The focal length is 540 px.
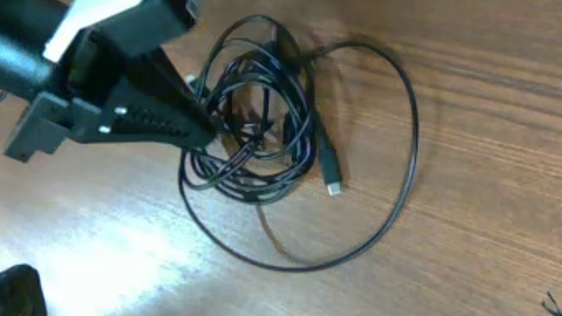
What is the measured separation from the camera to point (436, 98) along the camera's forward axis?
32.9 centimetres

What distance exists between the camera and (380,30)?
351mm

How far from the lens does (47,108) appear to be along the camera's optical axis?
0.873 feet

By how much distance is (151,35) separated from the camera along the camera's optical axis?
0.865ft

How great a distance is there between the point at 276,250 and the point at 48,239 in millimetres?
289

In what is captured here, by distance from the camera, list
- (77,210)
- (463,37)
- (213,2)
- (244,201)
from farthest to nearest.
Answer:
(77,210) > (213,2) > (244,201) > (463,37)

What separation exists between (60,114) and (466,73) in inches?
9.00

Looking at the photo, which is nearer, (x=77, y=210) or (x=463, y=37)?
(x=463, y=37)

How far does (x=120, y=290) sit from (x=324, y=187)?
0.237 metres

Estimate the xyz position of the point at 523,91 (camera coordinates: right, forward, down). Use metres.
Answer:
(0.139, 0.298, -0.038)

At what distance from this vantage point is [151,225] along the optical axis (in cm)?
48.1

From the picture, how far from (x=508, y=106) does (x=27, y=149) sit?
0.865 ft

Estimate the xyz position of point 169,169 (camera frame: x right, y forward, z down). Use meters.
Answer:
(-0.094, 0.468, 0.009)

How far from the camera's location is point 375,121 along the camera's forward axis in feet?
1.161

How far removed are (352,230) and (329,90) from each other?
0.320 ft

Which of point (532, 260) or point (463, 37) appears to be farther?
point (463, 37)

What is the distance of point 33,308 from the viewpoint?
0.319 feet

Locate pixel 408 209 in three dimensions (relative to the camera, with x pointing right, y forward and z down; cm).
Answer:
(8.1, 34.1, 3.2)

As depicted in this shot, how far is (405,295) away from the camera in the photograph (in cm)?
34.2

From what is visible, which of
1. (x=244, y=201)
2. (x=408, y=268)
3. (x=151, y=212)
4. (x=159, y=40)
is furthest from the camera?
(x=151, y=212)

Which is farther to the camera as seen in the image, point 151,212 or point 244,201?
point 151,212

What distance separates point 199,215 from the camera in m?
0.447

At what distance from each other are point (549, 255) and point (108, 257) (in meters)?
0.379
